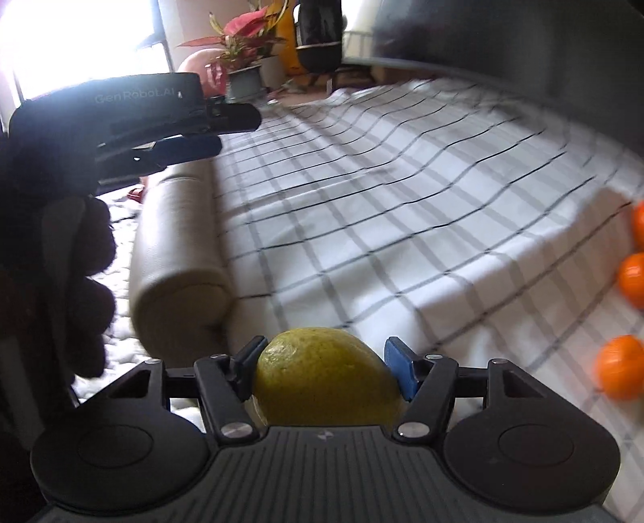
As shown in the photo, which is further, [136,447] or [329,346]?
[329,346]

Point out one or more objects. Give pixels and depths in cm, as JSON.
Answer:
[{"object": "yellow-green fruit", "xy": [326, 378], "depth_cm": 9.5}]

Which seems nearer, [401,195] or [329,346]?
[329,346]

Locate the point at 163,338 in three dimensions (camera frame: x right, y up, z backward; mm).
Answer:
(-109, -46, -178)

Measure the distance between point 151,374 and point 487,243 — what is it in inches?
8.43

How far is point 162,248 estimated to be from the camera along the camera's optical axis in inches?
7.53

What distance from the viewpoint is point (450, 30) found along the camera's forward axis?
0.328 m

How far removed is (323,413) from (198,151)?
0.534 ft

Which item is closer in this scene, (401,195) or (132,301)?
(132,301)

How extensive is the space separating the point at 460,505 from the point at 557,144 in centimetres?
36.9

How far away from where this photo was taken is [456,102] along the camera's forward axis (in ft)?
1.183

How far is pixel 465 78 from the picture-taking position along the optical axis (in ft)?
1.182

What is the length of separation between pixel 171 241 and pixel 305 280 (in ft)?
0.338

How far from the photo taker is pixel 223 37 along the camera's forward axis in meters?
0.488

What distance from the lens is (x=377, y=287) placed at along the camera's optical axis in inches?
7.56

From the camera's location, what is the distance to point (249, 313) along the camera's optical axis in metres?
0.196

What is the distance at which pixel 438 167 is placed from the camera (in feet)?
0.931

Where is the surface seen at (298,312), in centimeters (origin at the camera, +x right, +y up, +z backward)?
(-1.8, -2.7, -19.2)
